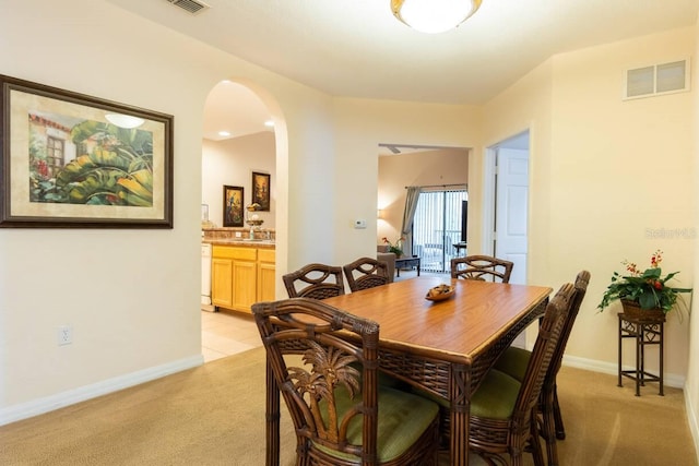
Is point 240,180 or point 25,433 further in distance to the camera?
point 240,180

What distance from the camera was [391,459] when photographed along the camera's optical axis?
1.20m

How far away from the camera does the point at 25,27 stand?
7.16ft

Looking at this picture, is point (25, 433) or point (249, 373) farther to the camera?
point (249, 373)

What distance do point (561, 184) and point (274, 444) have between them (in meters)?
2.86

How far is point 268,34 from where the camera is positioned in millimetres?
2877

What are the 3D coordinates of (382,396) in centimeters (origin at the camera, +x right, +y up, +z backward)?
(12, -60, -146)

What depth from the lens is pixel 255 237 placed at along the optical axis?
567 cm

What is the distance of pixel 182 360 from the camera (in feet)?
9.87

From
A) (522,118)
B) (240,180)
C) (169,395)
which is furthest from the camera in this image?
(240,180)

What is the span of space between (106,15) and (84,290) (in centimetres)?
173

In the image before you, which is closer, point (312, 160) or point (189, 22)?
point (189, 22)

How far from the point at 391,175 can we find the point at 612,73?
7.21 meters

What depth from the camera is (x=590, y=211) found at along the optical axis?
307 centimetres

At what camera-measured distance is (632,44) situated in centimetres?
291

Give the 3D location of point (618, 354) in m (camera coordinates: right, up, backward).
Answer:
(1.90, -0.86, -2.80)

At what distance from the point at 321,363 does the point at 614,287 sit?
250 cm

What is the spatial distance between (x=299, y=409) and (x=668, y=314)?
2.83 m

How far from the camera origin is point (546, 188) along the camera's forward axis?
10.8ft

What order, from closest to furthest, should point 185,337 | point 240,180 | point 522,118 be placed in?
point 185,337 < point 522,118 < point 240,180

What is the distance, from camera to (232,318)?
4637mm

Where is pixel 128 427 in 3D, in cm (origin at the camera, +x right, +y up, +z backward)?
(-119, -105, -214)

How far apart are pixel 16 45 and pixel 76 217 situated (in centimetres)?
97
